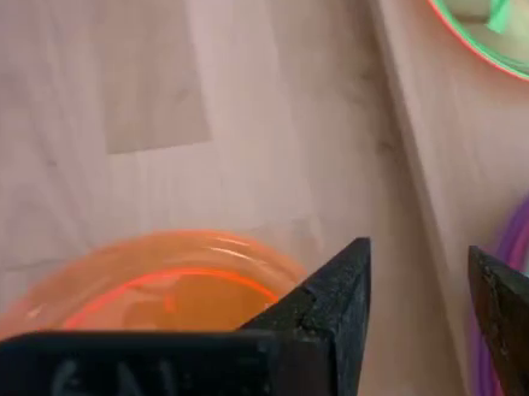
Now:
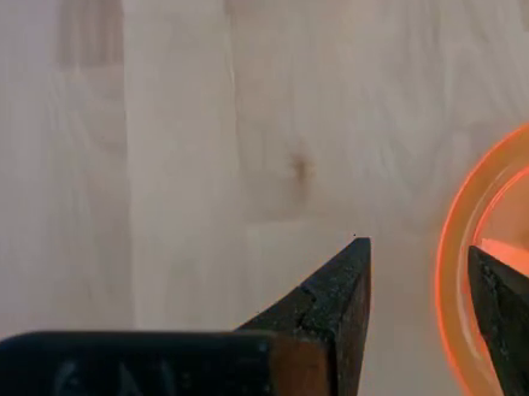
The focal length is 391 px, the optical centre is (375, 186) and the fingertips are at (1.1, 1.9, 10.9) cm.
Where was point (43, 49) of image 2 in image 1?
out of view
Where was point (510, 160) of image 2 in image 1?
[83, 289]
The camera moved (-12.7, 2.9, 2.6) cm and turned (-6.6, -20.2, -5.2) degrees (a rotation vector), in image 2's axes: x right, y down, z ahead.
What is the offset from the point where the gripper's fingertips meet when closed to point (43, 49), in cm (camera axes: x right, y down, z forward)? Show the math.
Match in image 1: out of view, so can't triangulate
Depth ≈ 17.4 cm
Right of the camera ≈ -15.0 cm
Down from the camera ≈ -6.2 cm
From the fingertips = (right, down, depth) - fingertips = (-15.0, -6.2, 17.4) - (1.1, 1.9, 10.9) = (-16.1, -8.1, 6.5) cm
Is that point where the fingertips would close? no
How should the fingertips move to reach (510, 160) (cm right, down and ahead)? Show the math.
Match in image 1: (83, 289)
Lens distortion: small
With the camera's turn undone = (83, 289) rotated by (6.6, 20.2, 5.2) degrees = (257, 213)
Disparity in x = 257 - 510 = -253 px
Pixels from centre = 257 - 375 = -118 px
Depth = (focal length * move right - pixels from centre * move ahead) / disparity = (391 * (-12.7) - (-118) * 2.6) / (-253) = (-4965.7 - (-306.8)) / (-253) = -4658.9 / (-253) = 18.4 cm
Right of the camera = (x - centre x) * depth / focal length = (510 - 375) * 18.4 / 391 = 6.4 cm
Down from the camera = (y - centre y) * depth / focal length = (160 - 186) * 18.4 / 391 = -1.2 cm
From the fingertips = (right, down, depth) - fingertips = (6.4, -1.2, 18.4) - (1.1, 1.9, 10.9) = (5.3, -3.1, 7.5) cm
Is that point where the fingertips would close? no
